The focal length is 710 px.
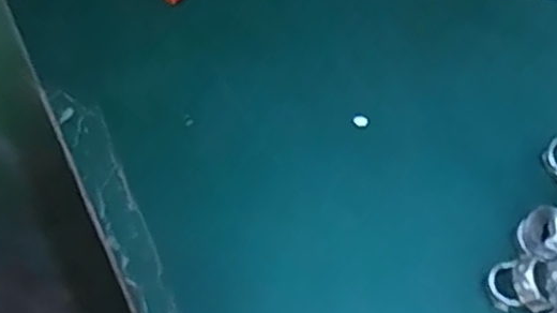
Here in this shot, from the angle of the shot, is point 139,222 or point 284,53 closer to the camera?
point 139,222

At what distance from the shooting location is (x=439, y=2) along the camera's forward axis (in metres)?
0.396

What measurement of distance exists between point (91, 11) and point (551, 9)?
26.2cm

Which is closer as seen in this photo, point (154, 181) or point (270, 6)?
point (154, 181)

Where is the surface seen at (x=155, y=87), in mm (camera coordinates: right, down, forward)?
(-66, -37, 380)

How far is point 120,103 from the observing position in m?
0.379

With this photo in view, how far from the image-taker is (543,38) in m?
0.385

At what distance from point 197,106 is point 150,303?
4.22 inches

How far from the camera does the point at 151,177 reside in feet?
1.185

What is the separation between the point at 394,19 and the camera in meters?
0.394

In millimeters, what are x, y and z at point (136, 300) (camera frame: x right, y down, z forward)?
(-65, 66, 329)

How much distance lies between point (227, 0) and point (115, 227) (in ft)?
0.477

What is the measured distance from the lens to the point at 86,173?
1.178ft

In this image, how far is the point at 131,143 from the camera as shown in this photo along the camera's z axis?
0.369 m

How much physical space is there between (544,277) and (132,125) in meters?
0.214

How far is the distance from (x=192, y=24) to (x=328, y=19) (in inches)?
3.04

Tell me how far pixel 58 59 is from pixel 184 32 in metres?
0.072

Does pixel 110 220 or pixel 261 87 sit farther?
pixel 261 87

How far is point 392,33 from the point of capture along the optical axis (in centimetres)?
39.0

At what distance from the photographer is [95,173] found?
359 millimetres

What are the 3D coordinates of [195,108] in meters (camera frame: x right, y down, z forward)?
(-0.044, -0.026, 0.377)
